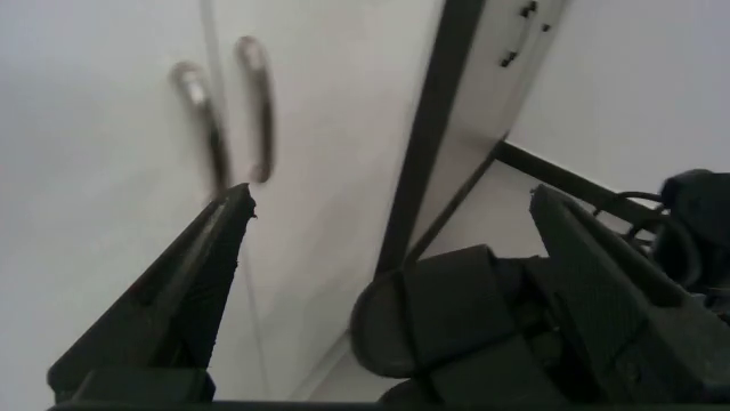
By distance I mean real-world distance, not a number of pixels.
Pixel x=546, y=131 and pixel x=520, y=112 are 9.0 cm apart.
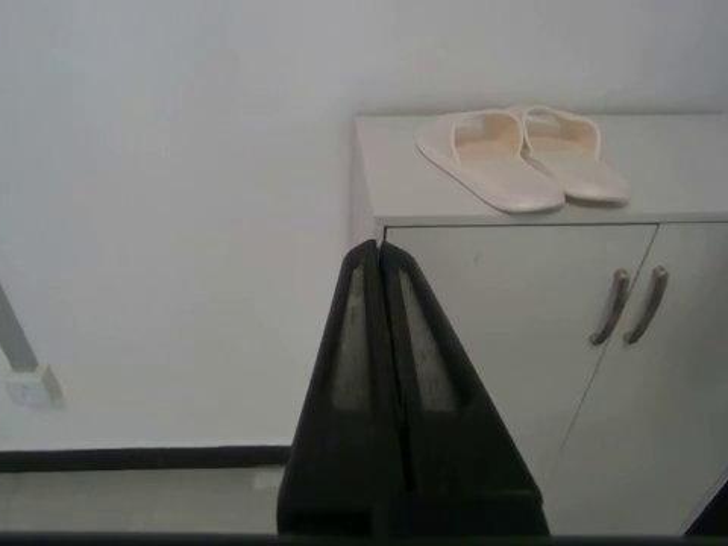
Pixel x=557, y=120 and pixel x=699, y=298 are 21.5 cm apart.
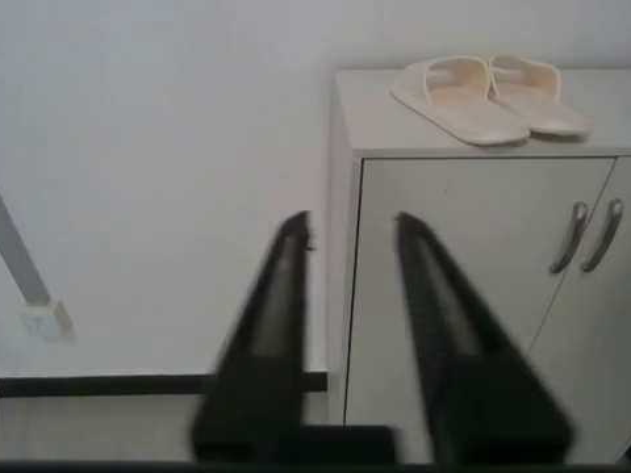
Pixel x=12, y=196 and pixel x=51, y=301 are 21.6 cm apart.
